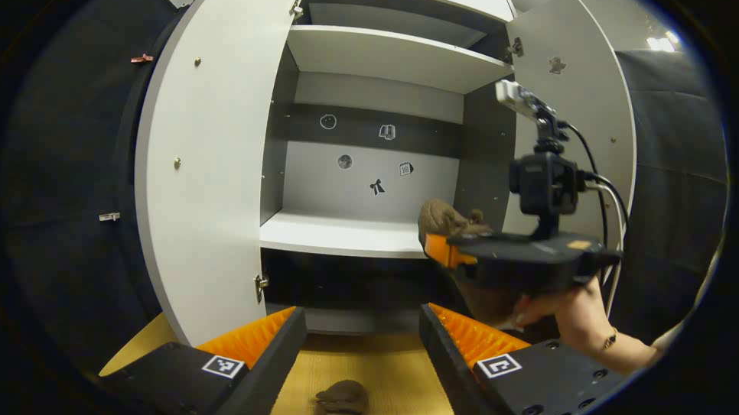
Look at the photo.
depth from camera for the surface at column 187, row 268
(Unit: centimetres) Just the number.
16.9
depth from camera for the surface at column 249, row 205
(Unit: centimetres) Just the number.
32.6
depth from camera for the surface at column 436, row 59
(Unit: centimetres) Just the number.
42.9
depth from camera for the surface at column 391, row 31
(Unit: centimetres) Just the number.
54.0
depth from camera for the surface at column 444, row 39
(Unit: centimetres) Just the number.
53.8
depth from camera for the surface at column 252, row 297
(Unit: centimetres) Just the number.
34.1
